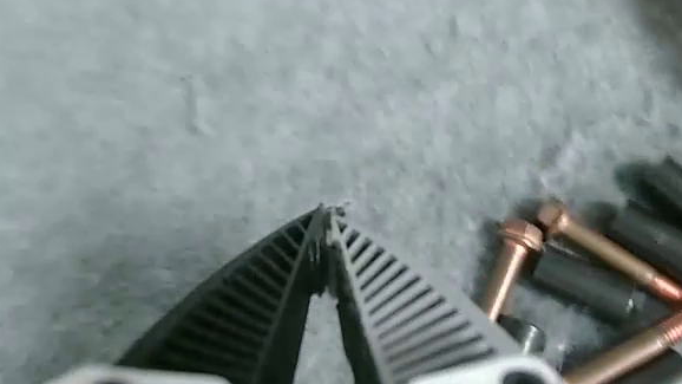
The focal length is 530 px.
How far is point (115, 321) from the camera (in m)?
0.245
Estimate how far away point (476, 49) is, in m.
0.269
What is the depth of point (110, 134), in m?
0.299
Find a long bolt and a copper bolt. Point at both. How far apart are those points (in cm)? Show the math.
Long bolt: pixel (556, 217), depth ≈ 20.8 cm
Copper bolt: pixel (524, 238), depth ≈ 20.4 cm
Gap across the image ≈ 1.5 cm
Depth gap = 20.8 − 20.4 = 0.4 cm
Distance = √(gap across the image² + depth gap²) = √(1.5² + 0.4²) = 1.6 cm
